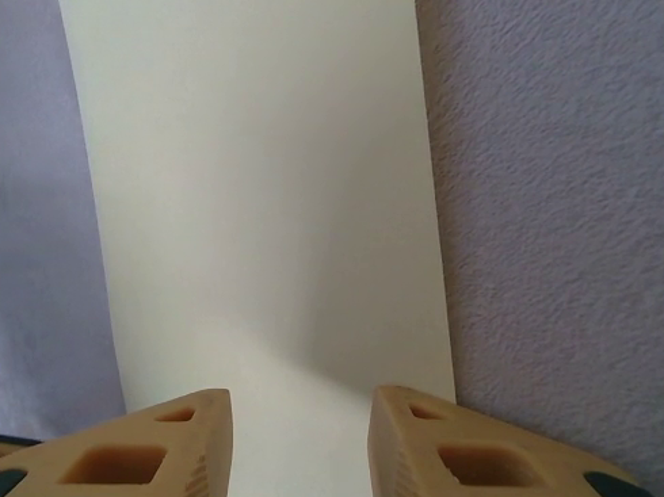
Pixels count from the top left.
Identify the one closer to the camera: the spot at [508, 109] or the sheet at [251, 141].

The spot at [508, 109]

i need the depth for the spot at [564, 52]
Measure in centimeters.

6.3 centimeters

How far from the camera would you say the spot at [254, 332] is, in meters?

0.112 meters

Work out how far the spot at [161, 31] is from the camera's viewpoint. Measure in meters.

0.107 meters

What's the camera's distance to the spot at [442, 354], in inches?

3.3 inches

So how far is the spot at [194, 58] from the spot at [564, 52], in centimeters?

6.9 centimeters

